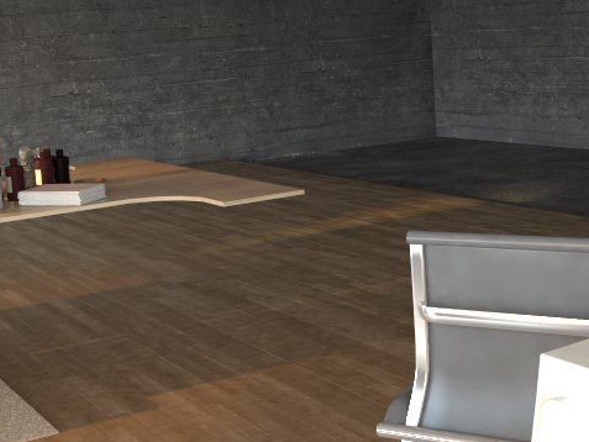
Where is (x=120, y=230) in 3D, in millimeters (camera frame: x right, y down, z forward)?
(-1282, 67, 8000)

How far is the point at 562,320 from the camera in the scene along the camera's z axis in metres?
1.95

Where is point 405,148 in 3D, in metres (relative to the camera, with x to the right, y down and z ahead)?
(1.26, -0.82, 12.39)

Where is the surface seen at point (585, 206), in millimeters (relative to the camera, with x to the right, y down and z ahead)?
(2156, -110, 8173)

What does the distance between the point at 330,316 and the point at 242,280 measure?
98 cm

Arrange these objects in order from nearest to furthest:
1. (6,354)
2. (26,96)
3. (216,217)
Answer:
(6,354) < (216,217) < (26,96)

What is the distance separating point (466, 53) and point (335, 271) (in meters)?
7.06

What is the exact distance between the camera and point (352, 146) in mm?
12827

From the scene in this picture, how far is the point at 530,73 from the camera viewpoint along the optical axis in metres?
11.9

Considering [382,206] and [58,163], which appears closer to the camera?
[58,163]

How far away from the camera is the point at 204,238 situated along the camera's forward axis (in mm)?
7466

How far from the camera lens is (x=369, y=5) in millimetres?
12712

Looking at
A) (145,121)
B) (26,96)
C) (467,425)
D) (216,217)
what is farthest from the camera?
(145,121)

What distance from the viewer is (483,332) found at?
207 centimetres

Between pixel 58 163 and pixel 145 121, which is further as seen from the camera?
pixel 145 121

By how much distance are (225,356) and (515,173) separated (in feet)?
19.0

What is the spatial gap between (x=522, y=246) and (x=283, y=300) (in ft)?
12.3

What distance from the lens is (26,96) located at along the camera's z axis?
10.8 m

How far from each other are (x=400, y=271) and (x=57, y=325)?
1.93m

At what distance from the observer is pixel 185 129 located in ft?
38.3

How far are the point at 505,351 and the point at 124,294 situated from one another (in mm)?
4204

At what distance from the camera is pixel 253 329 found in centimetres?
520

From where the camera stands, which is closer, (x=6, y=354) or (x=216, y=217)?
(x=6, y=354)
